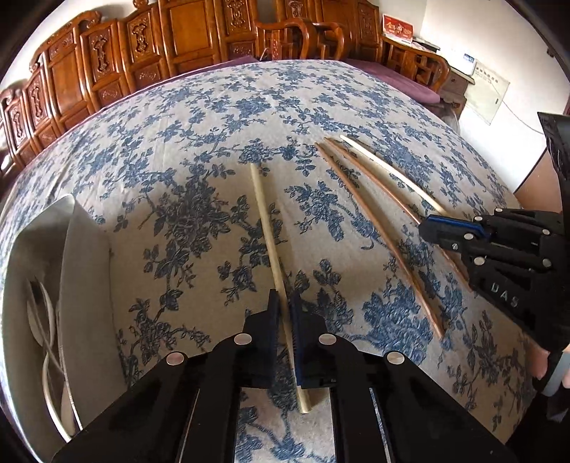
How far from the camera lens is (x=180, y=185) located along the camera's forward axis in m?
0.177

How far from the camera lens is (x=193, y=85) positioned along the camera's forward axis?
0.326 m

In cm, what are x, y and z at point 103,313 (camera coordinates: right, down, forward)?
(-12.1, 4.8, 10.3)

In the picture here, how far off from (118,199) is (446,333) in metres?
0.306

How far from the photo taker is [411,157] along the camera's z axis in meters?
0.213

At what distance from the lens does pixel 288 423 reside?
9.1 centimetres

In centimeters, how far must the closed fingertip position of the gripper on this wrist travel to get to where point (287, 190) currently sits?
8.8

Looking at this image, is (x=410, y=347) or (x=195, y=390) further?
(x=410, y=347)

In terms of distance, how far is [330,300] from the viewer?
0.129 m

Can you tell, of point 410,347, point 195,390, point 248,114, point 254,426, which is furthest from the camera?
point 248,114

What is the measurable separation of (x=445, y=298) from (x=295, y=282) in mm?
116

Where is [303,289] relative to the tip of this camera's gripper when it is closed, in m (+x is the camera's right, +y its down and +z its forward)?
(0.012, -0.006, 0.003)

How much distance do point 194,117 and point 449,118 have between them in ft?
5.461

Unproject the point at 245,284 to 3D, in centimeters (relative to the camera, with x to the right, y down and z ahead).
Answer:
(-2.4, 2.6, 13.4)

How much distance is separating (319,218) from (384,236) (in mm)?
51

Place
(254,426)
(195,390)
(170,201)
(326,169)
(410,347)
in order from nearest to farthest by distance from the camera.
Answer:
(195,390) → (254,426) → (410,347) → (170,201) → (326,169)

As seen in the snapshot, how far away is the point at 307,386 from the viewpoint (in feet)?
0.216

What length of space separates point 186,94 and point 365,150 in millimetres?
328

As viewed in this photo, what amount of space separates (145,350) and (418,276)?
0.195 meters

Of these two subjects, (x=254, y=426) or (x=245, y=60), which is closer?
(x=254, y=426)

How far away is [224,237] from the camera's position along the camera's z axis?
0.494 ft

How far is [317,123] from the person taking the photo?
0.235m

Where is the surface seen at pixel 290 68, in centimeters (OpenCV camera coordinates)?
(1.3, -38.6, 37.5)

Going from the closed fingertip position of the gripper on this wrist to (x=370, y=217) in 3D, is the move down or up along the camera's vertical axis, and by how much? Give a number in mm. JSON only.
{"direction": "up", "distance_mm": 54}

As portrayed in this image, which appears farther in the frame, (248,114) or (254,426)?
(248,114)

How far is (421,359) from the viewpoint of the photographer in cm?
10.7

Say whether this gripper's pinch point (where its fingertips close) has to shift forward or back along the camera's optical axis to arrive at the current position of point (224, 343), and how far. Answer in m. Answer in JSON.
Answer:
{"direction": "back", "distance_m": 0.056}
